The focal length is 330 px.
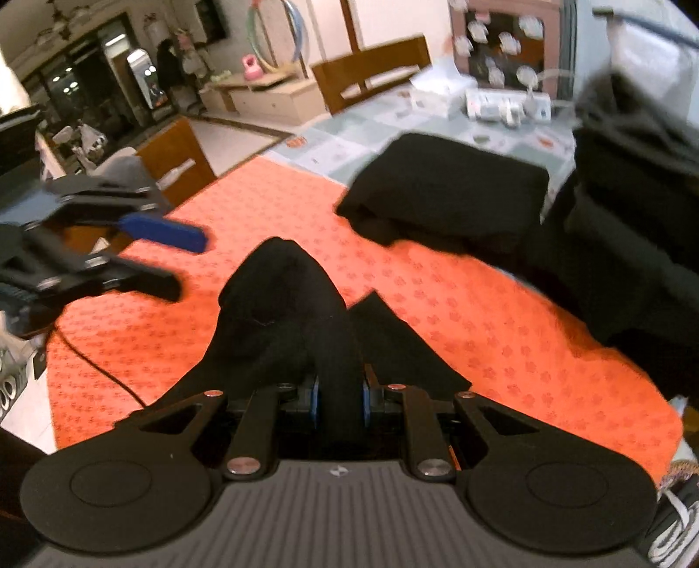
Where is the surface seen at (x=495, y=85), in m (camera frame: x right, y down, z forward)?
(0.356, -0.487, 0.578)

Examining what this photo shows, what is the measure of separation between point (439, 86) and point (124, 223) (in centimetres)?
62.5

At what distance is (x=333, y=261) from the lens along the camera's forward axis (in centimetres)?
38.2

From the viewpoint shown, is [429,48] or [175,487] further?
[429,48]

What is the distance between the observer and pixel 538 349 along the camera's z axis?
0.863 ft

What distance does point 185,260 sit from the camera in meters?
0.449

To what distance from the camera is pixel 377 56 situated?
718 millimetres

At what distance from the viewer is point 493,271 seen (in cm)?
32.5

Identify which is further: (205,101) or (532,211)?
(205,101)

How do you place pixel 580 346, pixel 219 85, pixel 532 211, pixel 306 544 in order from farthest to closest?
pixel 219 85, pixel 532 211, pixel 580 346, pixel 306 544

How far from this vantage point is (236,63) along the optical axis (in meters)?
3.056

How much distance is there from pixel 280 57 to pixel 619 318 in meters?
3.457

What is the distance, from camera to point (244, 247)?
17.09 inches

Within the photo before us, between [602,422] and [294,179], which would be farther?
[294,179]

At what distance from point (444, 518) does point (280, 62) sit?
3.542m

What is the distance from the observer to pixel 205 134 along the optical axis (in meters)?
3.239

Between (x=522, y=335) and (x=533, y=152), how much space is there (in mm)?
372

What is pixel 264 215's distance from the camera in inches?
18.49

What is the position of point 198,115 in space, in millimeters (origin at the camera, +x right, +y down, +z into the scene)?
(-2110, -2651, 3931)

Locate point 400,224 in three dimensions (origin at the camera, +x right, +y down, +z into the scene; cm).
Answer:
(6.6, -8.0, 35.7)

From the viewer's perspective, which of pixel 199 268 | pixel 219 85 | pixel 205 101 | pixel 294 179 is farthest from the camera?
pixel 205 101

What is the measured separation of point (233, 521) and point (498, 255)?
0.336 meters

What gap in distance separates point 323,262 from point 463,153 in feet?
0.762
